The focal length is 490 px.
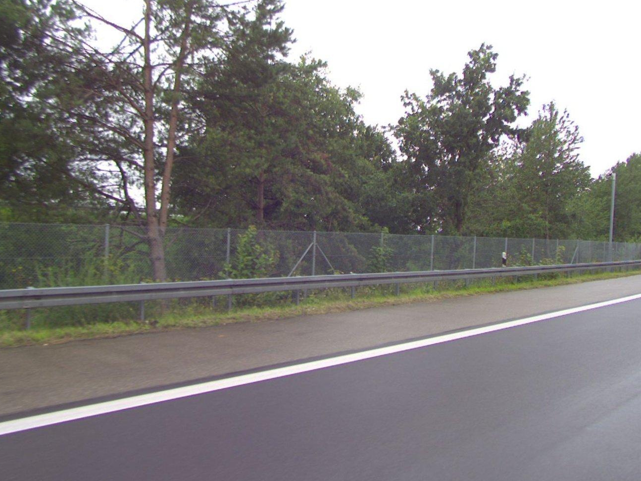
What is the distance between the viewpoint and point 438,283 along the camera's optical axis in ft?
55.9

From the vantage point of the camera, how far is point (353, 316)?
10.6m

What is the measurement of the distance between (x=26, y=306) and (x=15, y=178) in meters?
6.37

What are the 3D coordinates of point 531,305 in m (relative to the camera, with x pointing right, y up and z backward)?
(5.45, -1.61, -13.02)

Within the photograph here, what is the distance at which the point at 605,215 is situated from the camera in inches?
1961

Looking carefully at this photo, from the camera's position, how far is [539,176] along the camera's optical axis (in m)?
32.4

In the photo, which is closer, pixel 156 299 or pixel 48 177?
pixel 156 299

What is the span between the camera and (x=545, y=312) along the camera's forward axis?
11.7 meters

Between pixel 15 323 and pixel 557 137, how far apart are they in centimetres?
3345

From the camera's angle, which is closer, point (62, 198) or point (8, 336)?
point (8, 336)

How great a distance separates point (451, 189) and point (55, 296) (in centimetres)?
2006

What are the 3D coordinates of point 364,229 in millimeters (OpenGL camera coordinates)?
(2339, 579, -26731)

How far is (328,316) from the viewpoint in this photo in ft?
34.7

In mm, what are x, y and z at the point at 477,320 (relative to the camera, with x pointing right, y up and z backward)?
(3246, -1602, -10369)

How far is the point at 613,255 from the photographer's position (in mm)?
32151

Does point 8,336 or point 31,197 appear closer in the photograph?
point 8,336

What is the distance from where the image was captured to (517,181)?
3243cm

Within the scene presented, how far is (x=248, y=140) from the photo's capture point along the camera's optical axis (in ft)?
47.5

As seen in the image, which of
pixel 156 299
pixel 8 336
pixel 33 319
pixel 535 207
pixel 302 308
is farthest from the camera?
pixel 535 207

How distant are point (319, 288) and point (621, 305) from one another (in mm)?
8057

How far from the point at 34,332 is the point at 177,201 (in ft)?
32.2

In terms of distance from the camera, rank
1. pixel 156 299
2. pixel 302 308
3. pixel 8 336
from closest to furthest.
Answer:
1. pixel 8 336
2. pixel 156 299
3. pixel 302 308

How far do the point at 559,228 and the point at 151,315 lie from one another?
34.5 meters
